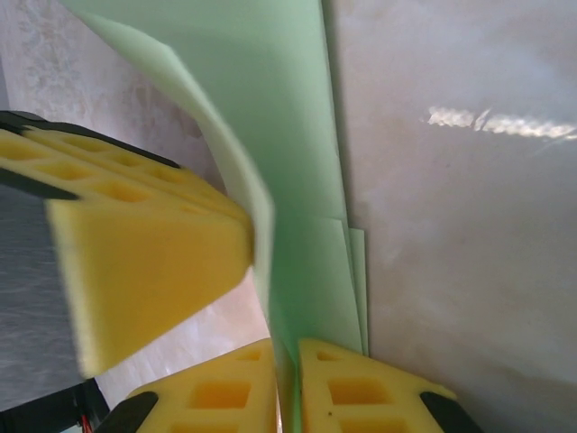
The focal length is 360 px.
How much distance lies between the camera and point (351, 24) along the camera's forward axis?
0.070 m

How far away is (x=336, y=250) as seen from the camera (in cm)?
7.9

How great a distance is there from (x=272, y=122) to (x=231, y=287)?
0.132 feet

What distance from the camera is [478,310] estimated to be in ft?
0.199

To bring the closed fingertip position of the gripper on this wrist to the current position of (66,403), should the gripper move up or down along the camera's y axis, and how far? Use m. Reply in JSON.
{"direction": "down", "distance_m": 0.151}

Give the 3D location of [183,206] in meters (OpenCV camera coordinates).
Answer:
(-0.023, -0.003, 0.078)

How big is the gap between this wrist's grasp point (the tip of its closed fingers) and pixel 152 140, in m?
0.104

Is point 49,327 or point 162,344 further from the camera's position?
point 162,344

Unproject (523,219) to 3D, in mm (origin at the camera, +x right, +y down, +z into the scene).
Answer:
(36, 0, 54)

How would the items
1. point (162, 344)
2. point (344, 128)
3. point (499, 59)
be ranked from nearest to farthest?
1. point (499, 59)
2. point (344, 128)
3. point (162, 344)

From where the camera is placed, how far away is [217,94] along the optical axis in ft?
0.299

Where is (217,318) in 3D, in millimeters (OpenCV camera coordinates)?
(-26, 36, 130)

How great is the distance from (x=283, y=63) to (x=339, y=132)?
0.065ft

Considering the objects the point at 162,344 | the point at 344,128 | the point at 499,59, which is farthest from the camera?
the point at 162,344

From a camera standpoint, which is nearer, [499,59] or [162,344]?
[499,59]

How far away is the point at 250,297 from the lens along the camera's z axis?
112 millimetres

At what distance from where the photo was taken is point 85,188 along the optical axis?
6.7 centimetres

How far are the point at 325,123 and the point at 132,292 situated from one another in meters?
0.051

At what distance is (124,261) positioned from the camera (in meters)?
0.064

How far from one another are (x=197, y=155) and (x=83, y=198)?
2.45 inches

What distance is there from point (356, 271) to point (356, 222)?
0.036 ft

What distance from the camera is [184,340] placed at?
15.6cm

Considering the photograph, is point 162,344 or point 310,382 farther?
point 162,344

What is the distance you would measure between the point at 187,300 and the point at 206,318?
0.217 feet

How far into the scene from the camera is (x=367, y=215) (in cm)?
7.4

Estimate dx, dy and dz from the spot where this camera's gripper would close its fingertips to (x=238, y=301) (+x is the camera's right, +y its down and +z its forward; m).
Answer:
(-0.017, -0.008, 0.024)

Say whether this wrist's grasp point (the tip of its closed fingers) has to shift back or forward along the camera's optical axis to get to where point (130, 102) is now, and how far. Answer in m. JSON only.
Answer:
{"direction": "forward", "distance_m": 0.065}
